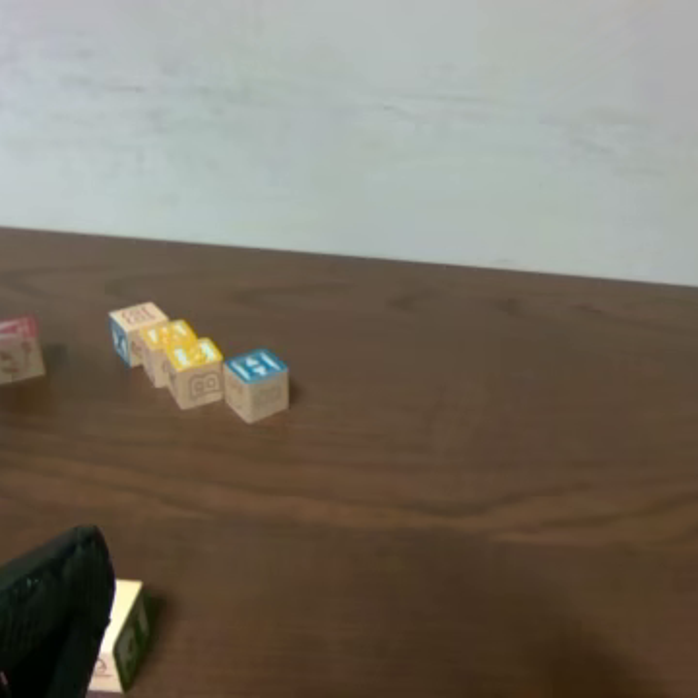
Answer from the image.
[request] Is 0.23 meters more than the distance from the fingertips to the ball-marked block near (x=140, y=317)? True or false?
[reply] false
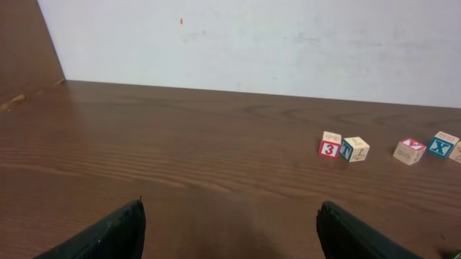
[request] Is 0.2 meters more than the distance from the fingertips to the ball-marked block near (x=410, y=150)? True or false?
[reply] false
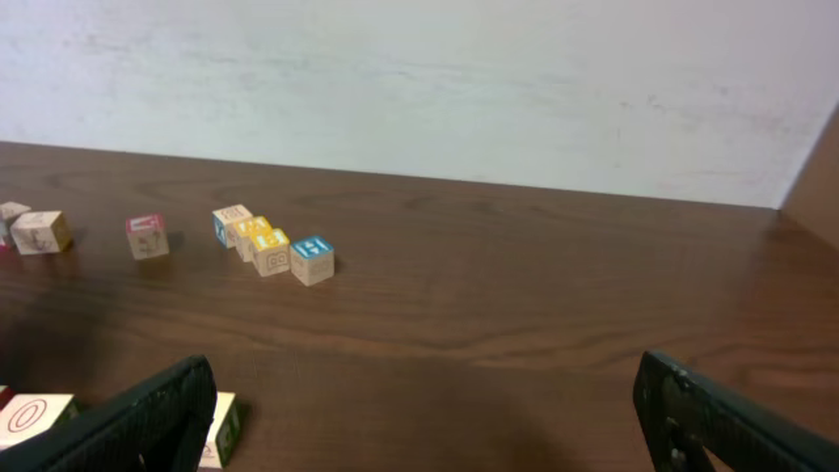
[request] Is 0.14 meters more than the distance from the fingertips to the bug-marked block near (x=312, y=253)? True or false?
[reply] false
